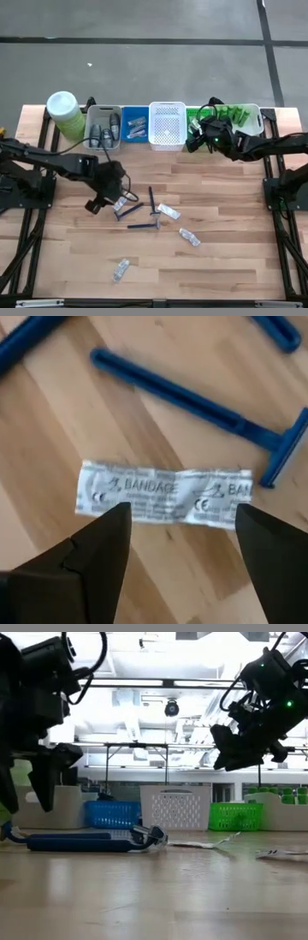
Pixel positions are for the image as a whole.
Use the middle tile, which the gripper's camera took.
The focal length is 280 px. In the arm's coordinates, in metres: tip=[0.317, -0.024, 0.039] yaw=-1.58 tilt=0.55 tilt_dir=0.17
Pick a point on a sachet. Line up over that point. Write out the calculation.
Sachet: pixel (166, 495)
Spot straight below the gripper: (186, 521)
Gap right in the picture ≈ -0.010 m
Gap up in the picture ≈ 0.013 m
Picture right, in the arm's axes = (cos(yaw), sin(yaw)) = (cos(-1.58), sin(-1.58)) = (-0.009, -1.000)
Picture up, in the arm's axes = (-sin(yaw), cos(yaw)) = (1.000, -0.009)
Move = gap right × picture right + gap up × picture up = -0.010 × (-0.009, -1.000) + 0.013 × (1.000, -0.009) = (0.013, 0.010) m
New position = tip + move = (0.317, -0.024) + (0.013, 0.010) = (0.330, -0.014) m
Length of the move = √(0.013² + 0.010²) = 0.016 m
Lined up before moving (within 0.02 m)? 0.016 < 0.02, so yes
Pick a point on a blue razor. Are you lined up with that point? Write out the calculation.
Blue razor: pixel (210, 415)
Spot straight below the gripper: (186, 521)
Gap right in the picture ≈ 0.013 m
Gap up in the picture ≈ 0.052 m
Picture right, in the arm's axes = (cos(yaw), sin(yaw)) = (cos(-1.58), sin(-1.58)) = (-0.009, -1.000)
Picture up, in the arm's axes = (-sin(yaw), cos(yaw)) = (1.000, -0.009)
Move = gap right × picture right + gap up × picture up = 0.013 × (-0.009, -1.000) + 0.052 × (1.000, -0.009) = (0.052, -0.013) m
New position = tip + move = (0.317, -0.024) + (0.052, -0.013) = (0.369, -0.037) m
Length of the move = √(0.052² + (-0.013)²) = 0.054 m
Lined up (within 0.02 m)? 0.054 ≥ 0.02, so no
